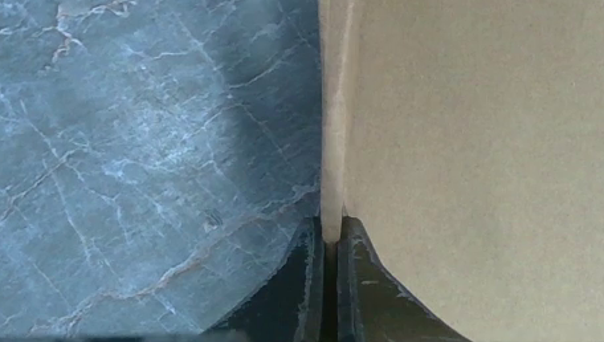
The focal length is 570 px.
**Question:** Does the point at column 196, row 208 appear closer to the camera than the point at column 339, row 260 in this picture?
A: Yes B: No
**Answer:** B: No

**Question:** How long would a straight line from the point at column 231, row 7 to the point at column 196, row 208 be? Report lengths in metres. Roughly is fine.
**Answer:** 0.05 meters

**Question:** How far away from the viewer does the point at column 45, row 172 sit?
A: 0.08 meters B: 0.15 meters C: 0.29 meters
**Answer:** B: 0.15 meters

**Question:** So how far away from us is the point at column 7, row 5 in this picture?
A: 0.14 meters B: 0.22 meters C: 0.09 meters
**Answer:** A: 0.14 meters

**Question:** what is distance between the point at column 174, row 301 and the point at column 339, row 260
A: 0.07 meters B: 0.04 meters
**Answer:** A: 0.07 meters

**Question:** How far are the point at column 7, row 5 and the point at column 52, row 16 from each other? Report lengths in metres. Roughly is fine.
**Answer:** 0.01 meters

